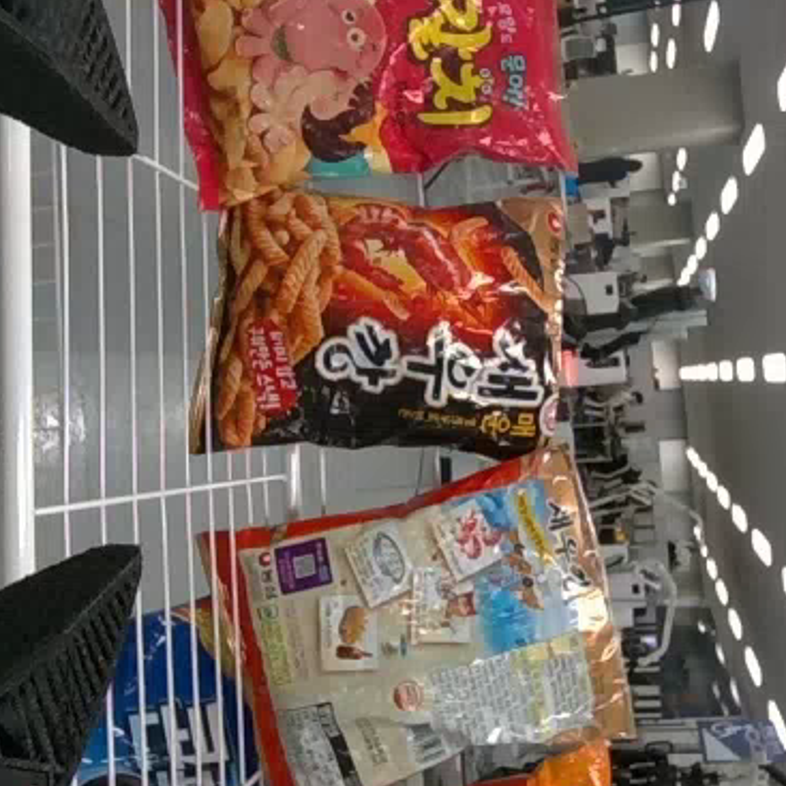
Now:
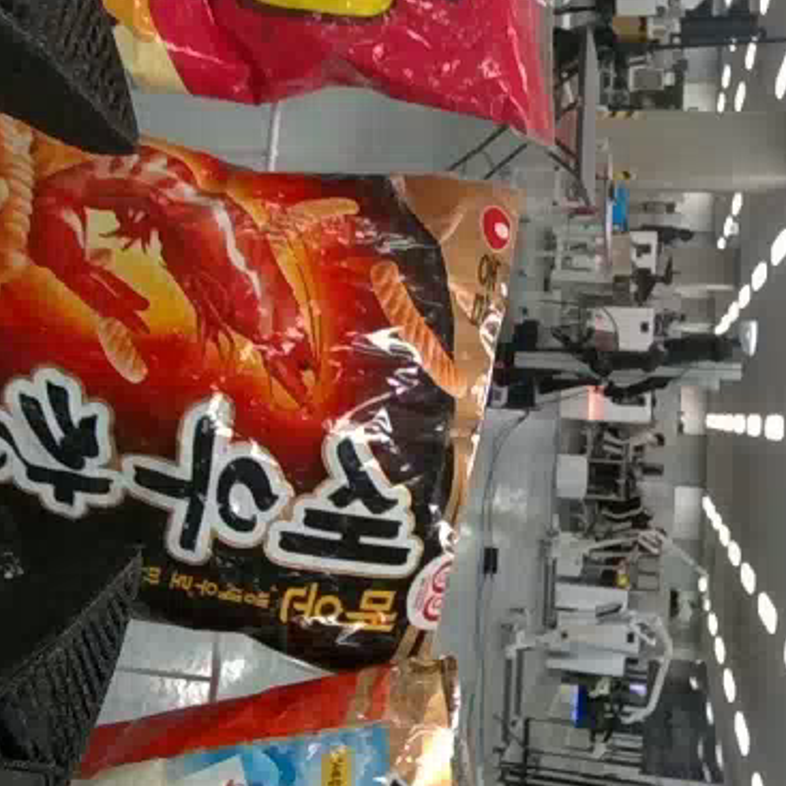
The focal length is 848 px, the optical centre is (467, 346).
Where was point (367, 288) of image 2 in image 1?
[500, 261]
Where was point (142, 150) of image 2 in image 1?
[378, 206]
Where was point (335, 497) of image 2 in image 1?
[501, 367]
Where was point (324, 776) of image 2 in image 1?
[516, 503]
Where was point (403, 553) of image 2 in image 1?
[535, 394]
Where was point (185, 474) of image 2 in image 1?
[432, 362]
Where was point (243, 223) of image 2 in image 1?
[437, 237]
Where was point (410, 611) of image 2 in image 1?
[541, 425]
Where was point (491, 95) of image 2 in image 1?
[545, 153]
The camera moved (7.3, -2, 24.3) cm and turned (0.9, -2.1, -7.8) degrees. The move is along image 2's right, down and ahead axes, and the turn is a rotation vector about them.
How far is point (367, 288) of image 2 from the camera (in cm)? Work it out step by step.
In image 1: (500, 261)
Lens distortion: small
Corrected for the turn = (500, 261) rotated by (-0.9, 2.1, 7.8) degrees = (541, 282)
Shift in x = 541 − 367 = 174 px
Pixels from centre = 541 − 467 = 74 px
Depth = (focal length × move right − pixels from centre × move ahead) ÷ shift = (848 × 7.3 − 74 × 24.3) ÷ 174 = (6190.4 − 1798.2) ÷ 174 = 4392.2 ÷ 174 = 25.2 cm
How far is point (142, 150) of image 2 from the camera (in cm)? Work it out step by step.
In image 1: (378, 206)
Lens distortion: small
Corrected for the turn = (378, 206) rotated by (-0.9, 2.1, 7.8) degrees = (428, 211)
Shift in x = 428 − 142 = 286 px
Pixels from centre = 428 − 467 = -39 px
Depth = (focal length × move right − pixels from centre × move ahead) ÷ shift = (848 × 7.3 − (-39) × 24.3) ÷ 286 = (6190.4 − (-947.7)) ÷ 286 = 7138.1 ÷ 286 = 25.0 cm
